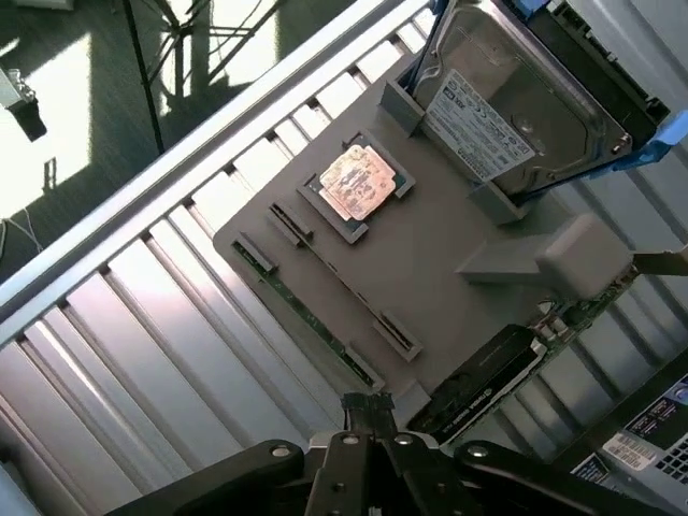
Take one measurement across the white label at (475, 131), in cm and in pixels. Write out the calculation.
True span ~ 6.2 cm
Endpoints: (437, 92), (510, 168)
Span in the image = sqrt((510 - 437)**2 + (168 - 92)**2) = 105 px
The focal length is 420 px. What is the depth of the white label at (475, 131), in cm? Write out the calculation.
Distance from the camera = focal length * true span / span in the image = 420 * 6.2 / 105 = 24.8 cm
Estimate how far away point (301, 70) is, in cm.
32.1
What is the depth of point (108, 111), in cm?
116.0
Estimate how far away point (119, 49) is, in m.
1.165
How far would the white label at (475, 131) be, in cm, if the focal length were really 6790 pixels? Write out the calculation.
Distance from the camera = focal length * true span / span in the image = 6790 * 6.2 / 105 = 400.9 cm
